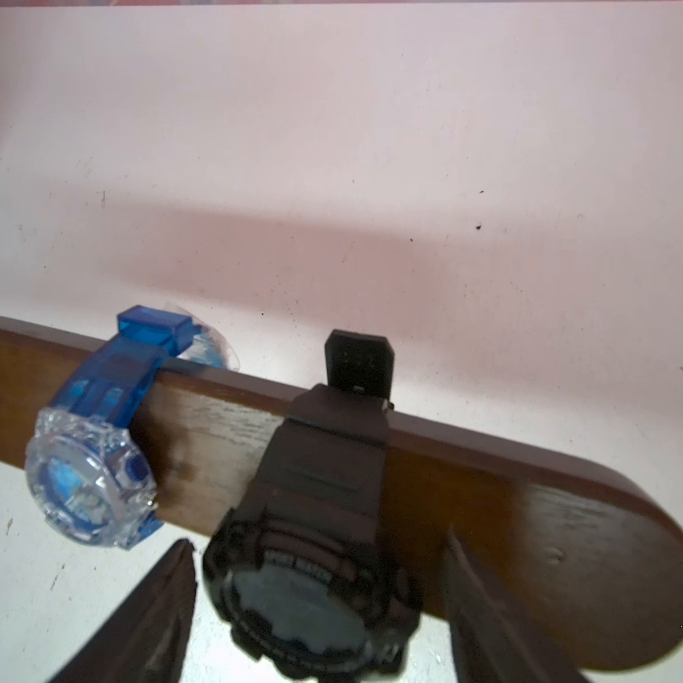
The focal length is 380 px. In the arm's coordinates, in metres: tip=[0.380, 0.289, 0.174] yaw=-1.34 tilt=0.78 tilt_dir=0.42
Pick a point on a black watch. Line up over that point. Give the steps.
Black watch: at (309, 584)
Where the gripper would land: (324, 558)
Offset right in the image ≈ 0.001 m
Offset up in the image ≈ 0.000 m
Image right, in the arm's axes = (cos(yaw), sin(yaw)) = (cos(-1.34), sin(-1.34)) = (0.229, -0.973)
Image up, in the arm's axes = (-sin(yaw), cos(yaw)) = (0.973, 0.229)
Move = offset right × image right + offset up × image up = 0.001 × (0.229, -0.973) + 0.000 × (0.973, 0.229) = (0.000, -0.001) m
Target = tip + move = (0.380, 0.289) + (0.000, -0.001) = (0.380, 0.288) m
Distance to move = √(0.000² + (-0.001)²) = 0.001 m
Lined up already (within 0.02 m)? 0.001 < 0.02, so yes
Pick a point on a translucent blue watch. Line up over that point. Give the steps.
Translucent blue watch: at (87, 480)
Where the gripper would land: (324, 558)
Offset right in the image ≈ -0.063 m
Offset up in the image ≈ 0.017 m
Image right, in the arm's axes = (cos(yaw), sin(yaw)) = (cos(-1.34), sin(-1.34)) = (0.229, -0.973)
Image up, in the arm's axes = (-sin(yaw), cos(yaw)) = (0.973, 0.229)
Move = offset right × image right + offset up × image up = -0.063 × (0.229, -0.973) + 0.017 × (0.973, 0.229) = (0.002, 0.065) m
Target = tip + move = (0.380, 0.289) + (0.002, 0.065) = (0.382, 0.354) m
Distance to move = √(0.002² + 0.065²) = 0.065 m
Lined up already (within 0.02 m)? 0.065 ≥ 0.02, so no
